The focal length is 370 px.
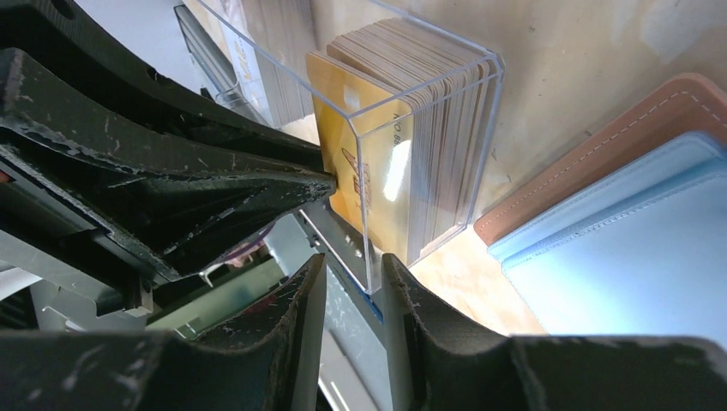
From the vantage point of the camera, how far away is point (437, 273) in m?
0.242

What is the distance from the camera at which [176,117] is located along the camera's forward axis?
133 millimetres

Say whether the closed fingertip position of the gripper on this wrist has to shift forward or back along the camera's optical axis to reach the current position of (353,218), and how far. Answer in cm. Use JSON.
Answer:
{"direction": "forward", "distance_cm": 2.4}

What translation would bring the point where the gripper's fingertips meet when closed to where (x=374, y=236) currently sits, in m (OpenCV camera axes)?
(0.009, -0.008, 0.017)

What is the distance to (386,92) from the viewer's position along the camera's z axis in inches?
4.58

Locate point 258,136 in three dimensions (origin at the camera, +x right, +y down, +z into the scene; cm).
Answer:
(-4.4, -3.0, 15.3)

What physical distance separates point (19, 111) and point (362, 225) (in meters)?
0.120

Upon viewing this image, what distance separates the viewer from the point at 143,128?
0.375 ft

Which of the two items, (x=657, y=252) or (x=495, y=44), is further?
(x=495, y=44)

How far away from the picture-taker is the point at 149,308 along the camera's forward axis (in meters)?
0.146

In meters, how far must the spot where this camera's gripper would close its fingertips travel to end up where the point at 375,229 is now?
0.019

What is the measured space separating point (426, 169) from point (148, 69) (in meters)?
0.106

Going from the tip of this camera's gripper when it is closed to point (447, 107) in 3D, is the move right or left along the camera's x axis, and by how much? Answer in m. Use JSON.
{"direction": "right", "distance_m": 0.031}

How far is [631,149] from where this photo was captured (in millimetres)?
99

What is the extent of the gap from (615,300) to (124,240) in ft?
0.537

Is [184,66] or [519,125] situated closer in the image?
[519,125]

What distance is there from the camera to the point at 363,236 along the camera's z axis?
175 millimetres

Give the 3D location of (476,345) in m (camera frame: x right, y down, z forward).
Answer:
(0.018, 0.023, 0.061)

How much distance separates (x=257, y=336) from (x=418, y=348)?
30 mm

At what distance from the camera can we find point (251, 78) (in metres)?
0.229

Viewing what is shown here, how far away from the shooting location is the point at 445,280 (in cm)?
23.8

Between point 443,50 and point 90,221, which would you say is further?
point 443,50

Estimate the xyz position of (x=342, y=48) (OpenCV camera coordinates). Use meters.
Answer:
(-0.008, -0.060, 0.138)

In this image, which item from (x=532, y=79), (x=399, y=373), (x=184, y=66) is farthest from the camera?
(x=184, y=66)

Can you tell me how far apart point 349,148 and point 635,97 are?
92 millimetres

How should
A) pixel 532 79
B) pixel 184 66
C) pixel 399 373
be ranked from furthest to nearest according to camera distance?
1. pixel 184 66
2. pixel 532 79
3. pixel 399 373

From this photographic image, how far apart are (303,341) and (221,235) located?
91 mm
